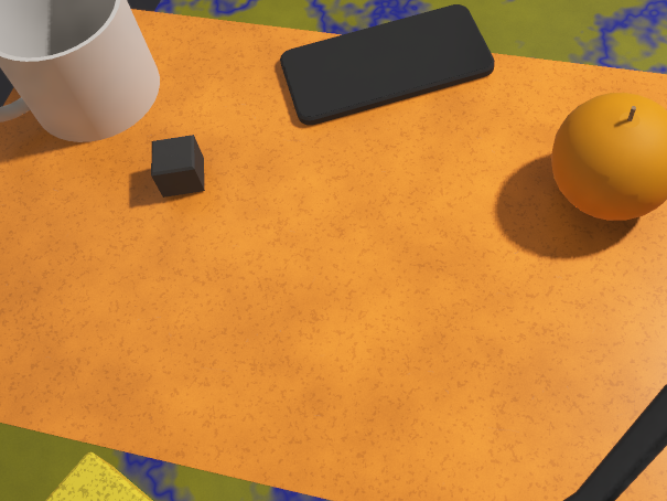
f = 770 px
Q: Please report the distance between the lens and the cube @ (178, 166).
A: 19.0 inches.
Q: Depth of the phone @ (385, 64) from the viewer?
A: 20.9 inches.
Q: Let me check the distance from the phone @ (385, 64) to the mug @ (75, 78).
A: 8.0 inches.
